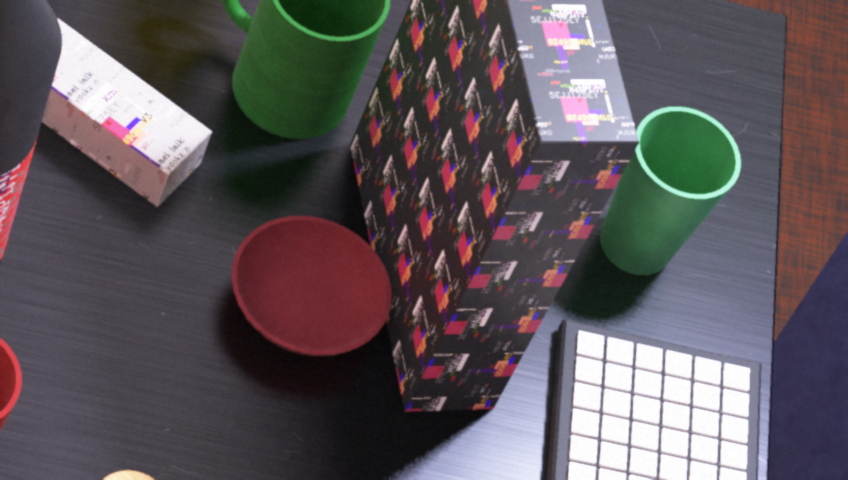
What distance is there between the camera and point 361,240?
2.02 m

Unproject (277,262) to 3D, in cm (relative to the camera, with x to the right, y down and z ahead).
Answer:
(-9.0, 1.4, 201.5)

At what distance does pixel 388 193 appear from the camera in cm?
201.3

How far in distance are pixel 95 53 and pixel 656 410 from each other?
0.41 m

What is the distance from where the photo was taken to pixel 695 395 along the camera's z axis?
6.660 feet

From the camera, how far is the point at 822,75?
11.451 ft

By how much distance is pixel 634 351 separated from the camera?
204.0 cm

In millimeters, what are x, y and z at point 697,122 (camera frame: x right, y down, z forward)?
(170, -73, 2045)

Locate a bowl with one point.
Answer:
(311, 285)

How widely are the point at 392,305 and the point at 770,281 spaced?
0.869ft

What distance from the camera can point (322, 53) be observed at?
2.01 meters

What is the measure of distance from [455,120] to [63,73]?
270 millimetres

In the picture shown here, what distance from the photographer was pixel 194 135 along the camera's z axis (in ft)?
6.61

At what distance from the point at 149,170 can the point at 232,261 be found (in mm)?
75

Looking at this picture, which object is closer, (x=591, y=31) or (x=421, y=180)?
(x=591, y=31)

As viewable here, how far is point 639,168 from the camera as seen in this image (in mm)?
2011

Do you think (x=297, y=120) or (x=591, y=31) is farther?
(x=297, y=120)

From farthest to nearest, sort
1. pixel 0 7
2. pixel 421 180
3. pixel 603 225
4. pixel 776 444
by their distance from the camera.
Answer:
pixel 776 444
pixel 603 225
pixel 421 180
pixel 0 7
